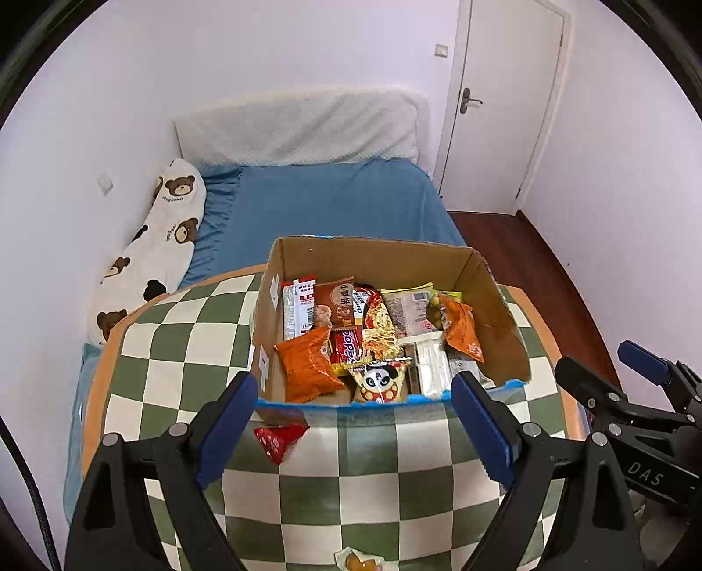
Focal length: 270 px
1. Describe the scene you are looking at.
A cardboard box filled with colourful packets sits on a table with a green and white checkered cover, and a couple of small items lie outside the box. Behind the table is a bed with blue bedding and a bear-patterned cushion or pillow. A white door stands at the back of the room, next to pale walls and a dark reddish-brown floor.
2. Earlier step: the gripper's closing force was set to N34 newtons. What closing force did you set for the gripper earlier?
The gripper's closing force was set to N34 newtons.
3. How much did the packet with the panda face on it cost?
I can't tell the price of the panda packet from the photo.
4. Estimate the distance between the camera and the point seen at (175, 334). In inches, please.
Approx. 14.5 inches.
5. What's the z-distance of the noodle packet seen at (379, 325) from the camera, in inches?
Approx. 15.1 inches.
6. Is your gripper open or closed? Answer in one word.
Open
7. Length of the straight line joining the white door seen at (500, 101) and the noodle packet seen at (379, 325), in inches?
Approx. 71.0 inches.
